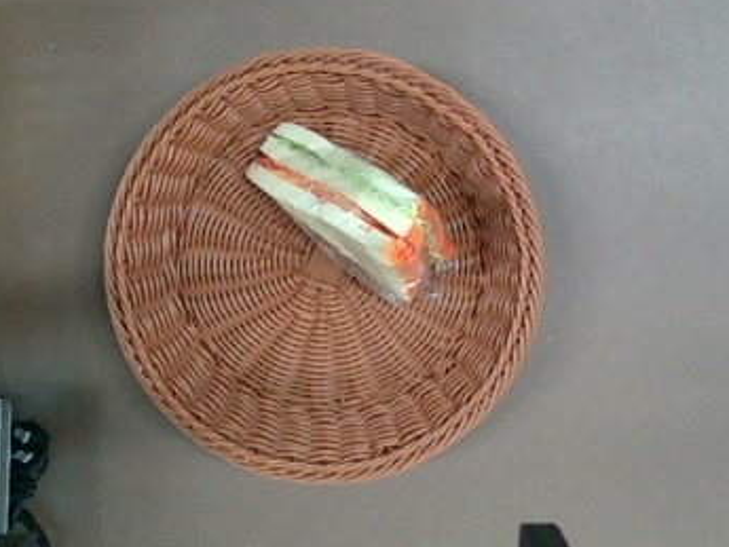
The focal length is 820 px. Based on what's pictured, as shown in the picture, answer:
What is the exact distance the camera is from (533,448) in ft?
2.03

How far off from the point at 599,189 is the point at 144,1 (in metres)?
0.35

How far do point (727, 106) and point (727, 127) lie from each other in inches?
0.60

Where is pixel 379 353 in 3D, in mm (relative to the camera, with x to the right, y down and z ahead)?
(11, 58, 598)

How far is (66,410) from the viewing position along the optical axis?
0.63 meters

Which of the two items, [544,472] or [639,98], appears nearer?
[639,98]

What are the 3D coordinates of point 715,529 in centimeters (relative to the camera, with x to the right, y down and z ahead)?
(27.1, 19.7, 62.3)

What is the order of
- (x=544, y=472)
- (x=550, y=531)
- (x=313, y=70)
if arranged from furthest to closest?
1. (x=544, y=472)
2. (x=313, y=70)
3. (x=550, y=531)

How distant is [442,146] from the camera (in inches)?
22.34

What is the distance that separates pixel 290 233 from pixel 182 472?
20.2 centimetres

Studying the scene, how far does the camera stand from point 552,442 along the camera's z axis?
0.62 meters

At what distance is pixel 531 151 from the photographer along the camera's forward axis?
58.8 cm

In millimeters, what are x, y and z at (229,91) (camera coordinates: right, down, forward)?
(-88, -119, 536)

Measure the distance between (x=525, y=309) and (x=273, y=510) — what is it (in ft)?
0.82

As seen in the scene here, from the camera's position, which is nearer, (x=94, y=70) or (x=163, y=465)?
(x=94, y=70)

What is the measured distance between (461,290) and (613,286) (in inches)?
4.55

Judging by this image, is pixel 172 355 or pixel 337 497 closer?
pixel 172 355

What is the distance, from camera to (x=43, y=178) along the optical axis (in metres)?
0.60

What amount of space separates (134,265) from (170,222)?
4.0 cm

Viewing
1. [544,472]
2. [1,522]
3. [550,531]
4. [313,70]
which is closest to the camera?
[550,531]

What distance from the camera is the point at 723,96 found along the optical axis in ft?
1.90

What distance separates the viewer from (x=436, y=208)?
58.1cm

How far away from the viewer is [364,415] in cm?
59.5
